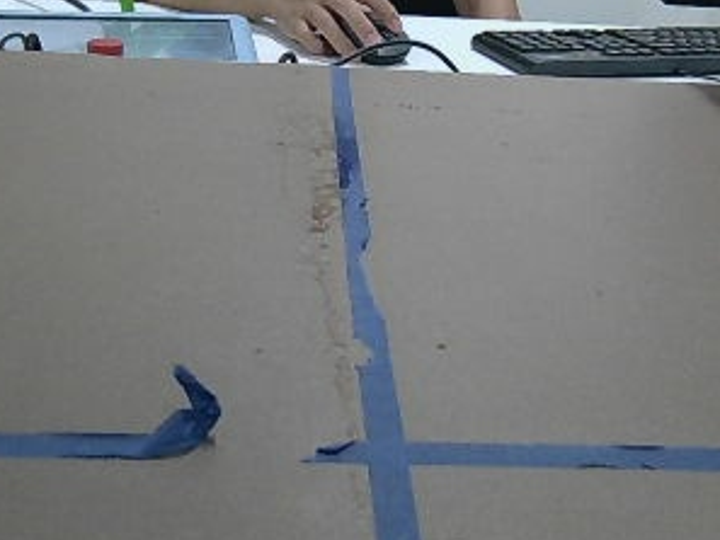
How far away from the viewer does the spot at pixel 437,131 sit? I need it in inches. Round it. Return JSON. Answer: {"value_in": 22}
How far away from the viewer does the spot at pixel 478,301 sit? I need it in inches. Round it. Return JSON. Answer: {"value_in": 15}
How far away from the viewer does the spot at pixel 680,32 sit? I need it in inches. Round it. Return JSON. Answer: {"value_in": 48}
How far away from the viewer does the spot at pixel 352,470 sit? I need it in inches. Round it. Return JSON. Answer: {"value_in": 11}
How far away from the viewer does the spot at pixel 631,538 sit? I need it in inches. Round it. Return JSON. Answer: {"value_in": 10}
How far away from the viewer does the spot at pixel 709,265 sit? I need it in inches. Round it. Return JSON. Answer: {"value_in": 16}
